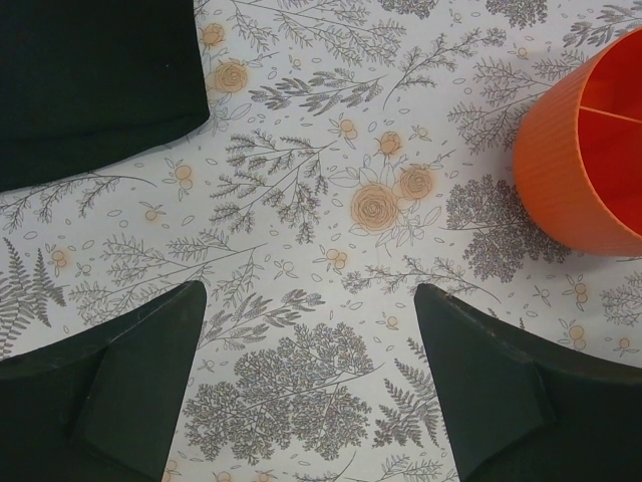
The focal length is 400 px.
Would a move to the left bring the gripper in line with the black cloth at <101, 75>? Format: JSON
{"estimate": true}
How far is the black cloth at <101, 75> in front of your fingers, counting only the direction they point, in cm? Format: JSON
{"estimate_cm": 20.8}
